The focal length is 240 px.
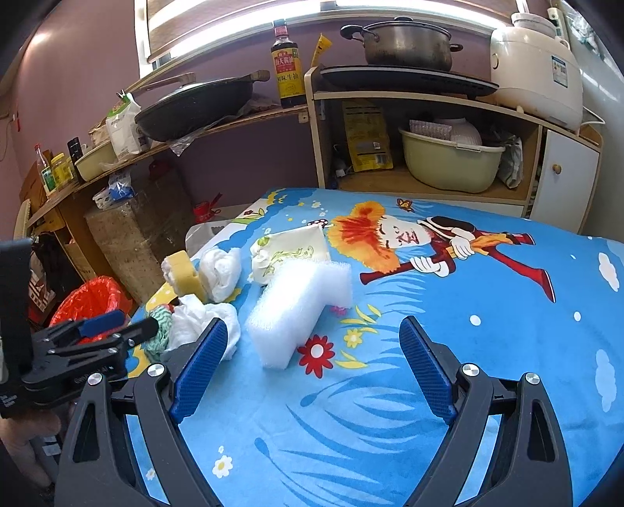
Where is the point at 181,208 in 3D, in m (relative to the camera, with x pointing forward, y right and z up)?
(0.814, -0.512, 0.190)

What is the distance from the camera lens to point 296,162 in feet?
2.454

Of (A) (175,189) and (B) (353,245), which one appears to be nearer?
(B) (353,245)

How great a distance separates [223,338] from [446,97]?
481mm

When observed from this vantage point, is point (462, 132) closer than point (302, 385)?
No

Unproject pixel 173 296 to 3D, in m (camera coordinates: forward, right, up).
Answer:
(0.271, -0.181, -0.051)

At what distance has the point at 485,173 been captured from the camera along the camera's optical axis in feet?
1.251

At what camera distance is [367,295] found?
24.2cm

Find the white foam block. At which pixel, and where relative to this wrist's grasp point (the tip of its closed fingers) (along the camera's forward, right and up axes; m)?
(298,308), offset (0.051, -0.013, -0.002)

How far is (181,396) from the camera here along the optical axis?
0.062 metres

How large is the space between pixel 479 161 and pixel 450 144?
7.6cm

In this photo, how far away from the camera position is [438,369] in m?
0.072

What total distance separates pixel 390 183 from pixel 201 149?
2.215 ft

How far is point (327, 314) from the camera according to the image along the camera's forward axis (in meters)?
0.230

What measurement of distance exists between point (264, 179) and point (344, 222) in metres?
0.544

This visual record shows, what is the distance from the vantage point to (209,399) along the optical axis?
168mm

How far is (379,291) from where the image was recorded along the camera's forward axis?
24.4 cm

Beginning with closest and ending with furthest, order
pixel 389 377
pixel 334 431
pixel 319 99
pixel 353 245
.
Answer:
pixel 334 431 < pixel 389 377 < pixel 353 245 < pixel 319 99
